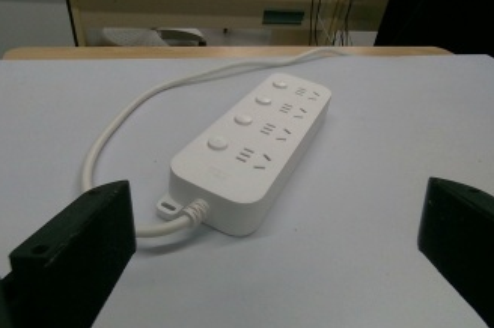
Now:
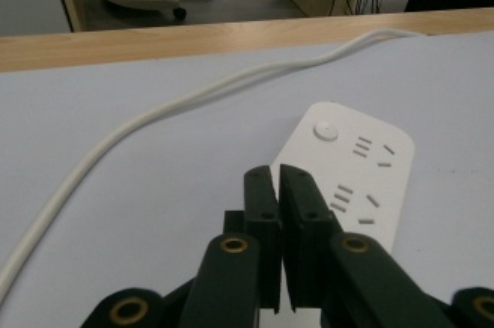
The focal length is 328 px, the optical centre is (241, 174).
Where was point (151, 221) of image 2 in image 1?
[178, 127]
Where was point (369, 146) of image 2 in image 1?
[304, 91]
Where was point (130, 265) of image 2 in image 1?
[167, 142]
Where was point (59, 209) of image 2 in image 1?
[124, 119]
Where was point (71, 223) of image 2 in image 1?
[132, 125]
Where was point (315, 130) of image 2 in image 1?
[274, 83]
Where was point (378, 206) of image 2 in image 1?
[305, 112]
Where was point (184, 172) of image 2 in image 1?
[196, 109]
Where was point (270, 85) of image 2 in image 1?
[249, 74]
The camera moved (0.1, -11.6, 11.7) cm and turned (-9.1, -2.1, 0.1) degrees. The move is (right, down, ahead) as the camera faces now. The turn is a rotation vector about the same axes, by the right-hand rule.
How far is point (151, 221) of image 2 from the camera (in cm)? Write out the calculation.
Same point in image 1: (178, 127)
Lens distortion: small
Corrected for the turn = (178, 127) rotated by (9.1, 2.1, -0.1) degrees = (188, 73)
Parallax in y = 73 - 221 = -148 px
Pixels from centre = 73 - 174 = -101 px
Depth = (focal length * move down - pixels from centre * move ahead) / parallax = (328 * (-11.6) - (-101) * 11.7) / (-148) = (-3804.8 - (-1181.7)) / (-148) = -2623.1 / (-148) = 17.7 cm
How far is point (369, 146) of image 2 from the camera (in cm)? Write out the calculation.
Same point in image 1: (304, 91)
Lens distortion: small
Corrected for the turn = (304, 91) rotated by (9.1, 2.1, -0.1) degrees = (320, 32)
Parallax in y = 32 - 146 = -114 px
Pixels from centre = 32 - 174 = -142 px
Depth = (focal length * move down - pixels from centre * move ahead) / parallax = (328 * (-11.6) - (-142) * 11.7) / (-114) = (-3804.8 - (-1661.4)) / (-114) = -2143.4 / (-114) = 18.8 cm
